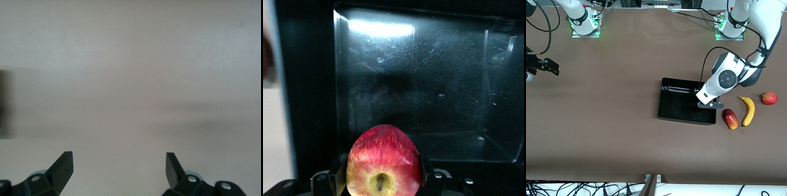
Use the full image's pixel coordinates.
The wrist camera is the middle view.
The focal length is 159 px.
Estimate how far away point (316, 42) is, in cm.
15.8
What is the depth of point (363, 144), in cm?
14.1
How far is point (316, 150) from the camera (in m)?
0.173
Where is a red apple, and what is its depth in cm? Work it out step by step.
Pixel: (383, 157)
Edge pixels: (348, 160), (420, 160)
Size in the image = 420 - 348 = 72 px
True size ≈ 6.4 cm
Distance = focal length × true size / size in the image = 159 × 6.4 / 72 = 14.1 cm
